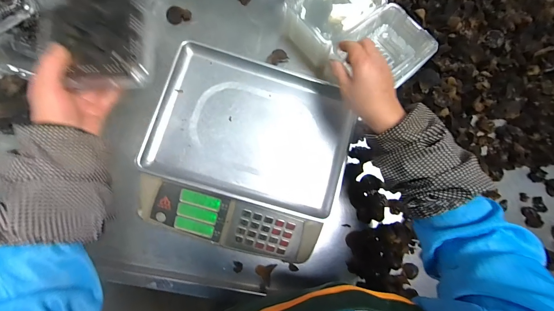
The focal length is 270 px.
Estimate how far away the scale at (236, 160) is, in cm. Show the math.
Edges: (150, 126), (340, 184)
Actual size ≈ 37.3 cm
Size in pixels = √((340 − 150)² + (184 − 126)²) = 199 px
Depth = focal length × actual size / size in pixels = 270 × 37.3 / 199 = 50.6 cm
